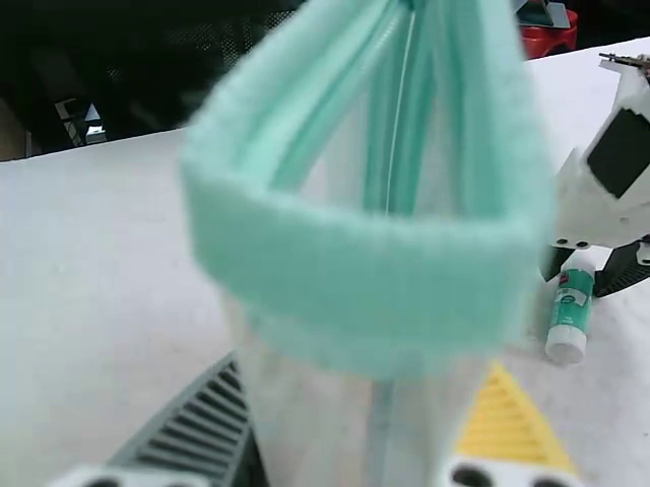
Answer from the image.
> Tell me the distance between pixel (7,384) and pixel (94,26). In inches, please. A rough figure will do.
16 inches.
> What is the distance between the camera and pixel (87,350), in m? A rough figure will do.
0.27 meters.
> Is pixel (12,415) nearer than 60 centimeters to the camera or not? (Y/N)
Y.
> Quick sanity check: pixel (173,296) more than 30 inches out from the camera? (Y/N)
N.
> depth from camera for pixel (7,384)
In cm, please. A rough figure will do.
26 centimeters.
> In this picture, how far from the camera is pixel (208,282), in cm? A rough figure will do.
30 centimeters.
